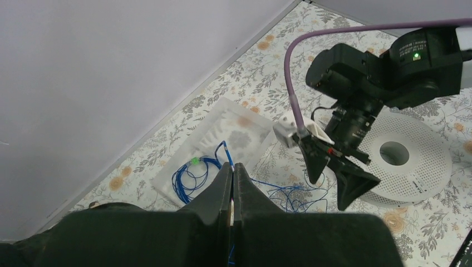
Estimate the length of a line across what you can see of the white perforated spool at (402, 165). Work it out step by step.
True size: about 19.0 cm
Edge pixels: (379, 202), (427, 126)
Apparent size = sqrt((427 - 379)^2 + (202 - 126)^2) = 90 px
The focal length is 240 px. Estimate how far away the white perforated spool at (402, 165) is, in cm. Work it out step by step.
Distance = focal length * true size / apparent size = 240 * 19.0 / 90 = 50.7 cm
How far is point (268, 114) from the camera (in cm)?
66.4
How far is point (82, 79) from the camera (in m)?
0.49
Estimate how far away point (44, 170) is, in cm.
53.7
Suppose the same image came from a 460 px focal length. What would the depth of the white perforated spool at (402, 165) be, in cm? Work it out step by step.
Distance = focal length * true size / apparent size = 460 * 19.0 / 90 = 97.1 cm
